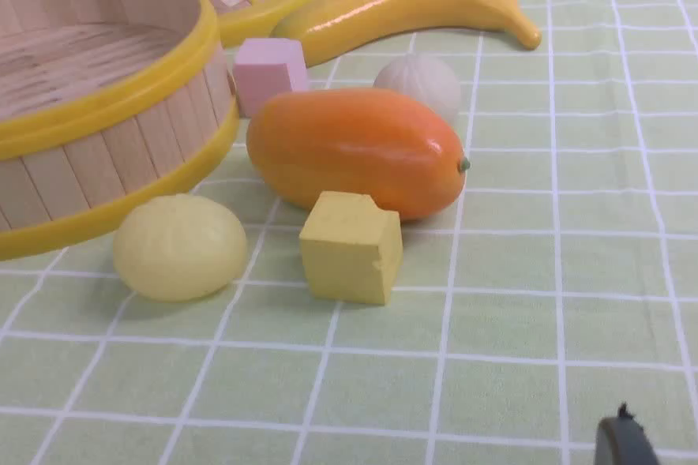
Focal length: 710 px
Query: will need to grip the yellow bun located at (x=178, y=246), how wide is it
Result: 2.2 in.
